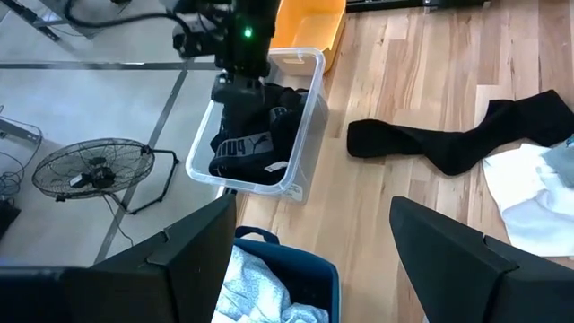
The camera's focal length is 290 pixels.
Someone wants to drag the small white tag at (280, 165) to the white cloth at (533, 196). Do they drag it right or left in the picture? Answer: right
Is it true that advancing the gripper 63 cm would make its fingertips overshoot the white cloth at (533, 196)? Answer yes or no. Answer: Yes.
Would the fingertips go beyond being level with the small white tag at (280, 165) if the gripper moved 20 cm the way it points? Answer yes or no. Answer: No.
